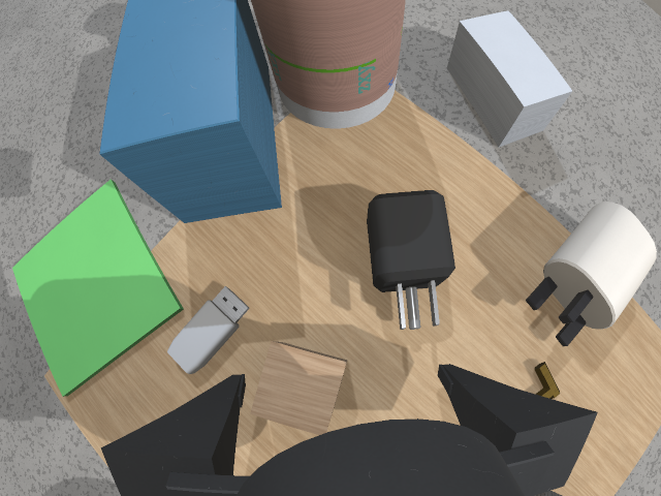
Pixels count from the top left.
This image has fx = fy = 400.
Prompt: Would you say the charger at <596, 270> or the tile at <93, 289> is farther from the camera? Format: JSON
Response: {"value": "tile"}

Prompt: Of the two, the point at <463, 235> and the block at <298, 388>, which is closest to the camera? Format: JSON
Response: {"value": "block at <298, 388>"}

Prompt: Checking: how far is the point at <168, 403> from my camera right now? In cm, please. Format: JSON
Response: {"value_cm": 16.2}

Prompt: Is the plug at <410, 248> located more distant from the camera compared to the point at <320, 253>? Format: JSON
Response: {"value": false}

